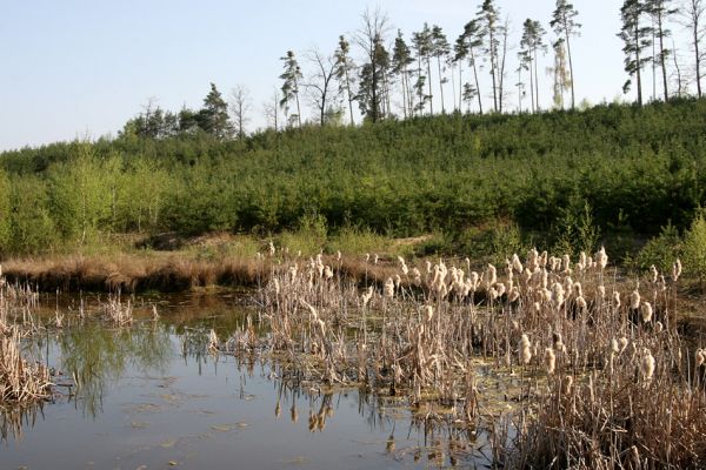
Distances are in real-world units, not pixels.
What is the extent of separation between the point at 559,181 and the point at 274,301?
31.4ft

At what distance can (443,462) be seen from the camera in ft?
19.6

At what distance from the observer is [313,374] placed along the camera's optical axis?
848 cm

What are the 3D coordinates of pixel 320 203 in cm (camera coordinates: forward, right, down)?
(2203, -100, -96)

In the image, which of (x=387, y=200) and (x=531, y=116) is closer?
(x=387, y=200)

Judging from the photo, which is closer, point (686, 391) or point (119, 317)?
point (686, 391)

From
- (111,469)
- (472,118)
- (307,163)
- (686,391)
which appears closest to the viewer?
(686,391)

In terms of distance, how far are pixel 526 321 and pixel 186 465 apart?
4.38m

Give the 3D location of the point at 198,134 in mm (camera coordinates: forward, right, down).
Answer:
(47469, -10288, -6689)

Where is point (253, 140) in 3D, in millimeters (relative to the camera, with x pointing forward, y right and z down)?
(40812, -5684, -5415)

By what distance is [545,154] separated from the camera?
28500 mm

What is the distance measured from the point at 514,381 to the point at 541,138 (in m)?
25.5

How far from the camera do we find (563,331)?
23.9 feet

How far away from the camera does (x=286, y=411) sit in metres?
7.52

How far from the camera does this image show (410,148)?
110ft

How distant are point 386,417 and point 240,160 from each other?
96.0ft

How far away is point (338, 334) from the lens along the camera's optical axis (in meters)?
10.1

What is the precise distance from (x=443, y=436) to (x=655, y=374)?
6.47 feet

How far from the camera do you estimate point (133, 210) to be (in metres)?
24.2

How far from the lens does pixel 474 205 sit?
63.9 ft

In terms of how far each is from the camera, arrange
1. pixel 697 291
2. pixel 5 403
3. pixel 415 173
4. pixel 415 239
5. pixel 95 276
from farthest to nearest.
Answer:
1. pixel 415 173
2. pixel 415 239
3. pixel 95 276
4. pixel 697 291
5. pixel 5 403

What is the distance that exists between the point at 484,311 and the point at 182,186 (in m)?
17.9

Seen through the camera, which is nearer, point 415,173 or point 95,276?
point 95,276
